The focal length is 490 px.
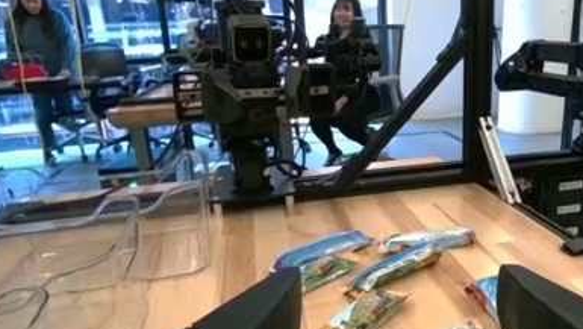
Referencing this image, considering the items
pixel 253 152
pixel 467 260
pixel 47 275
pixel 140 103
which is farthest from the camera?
pixel 140 103

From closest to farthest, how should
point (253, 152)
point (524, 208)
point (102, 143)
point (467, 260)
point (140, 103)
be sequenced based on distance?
point (467, 260)
point (524, 208)
point (253, 152)
point (140, 103)
point (102, 143)

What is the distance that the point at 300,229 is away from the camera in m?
0.664

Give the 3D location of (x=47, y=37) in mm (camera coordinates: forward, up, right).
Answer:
(3886, 909, -1743)

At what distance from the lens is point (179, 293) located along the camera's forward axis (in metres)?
0.520

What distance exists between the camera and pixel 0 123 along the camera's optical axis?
4.039 meters

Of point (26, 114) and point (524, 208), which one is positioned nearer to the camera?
point (524, 208)

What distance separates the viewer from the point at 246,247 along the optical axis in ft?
2.023

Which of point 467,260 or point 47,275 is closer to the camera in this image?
point 467,260

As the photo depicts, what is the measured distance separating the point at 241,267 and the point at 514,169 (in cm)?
51.1

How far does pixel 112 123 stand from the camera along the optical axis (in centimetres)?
197.2

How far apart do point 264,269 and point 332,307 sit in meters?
0.117

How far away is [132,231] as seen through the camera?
607mm

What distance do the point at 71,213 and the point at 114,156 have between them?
3148mm

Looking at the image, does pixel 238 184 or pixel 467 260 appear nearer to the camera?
pixel 467 260

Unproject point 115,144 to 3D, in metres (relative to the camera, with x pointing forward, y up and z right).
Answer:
(3.873, 0.136, -1.288)

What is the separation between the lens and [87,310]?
0.506m

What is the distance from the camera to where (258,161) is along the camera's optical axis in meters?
0.751

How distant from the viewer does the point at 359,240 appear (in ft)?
1.926

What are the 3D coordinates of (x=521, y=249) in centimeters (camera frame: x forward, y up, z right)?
(54.0, -9.9, 27.0)

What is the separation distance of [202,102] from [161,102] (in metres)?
1.501

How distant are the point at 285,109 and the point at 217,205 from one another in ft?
0.753

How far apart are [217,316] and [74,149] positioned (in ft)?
13.819
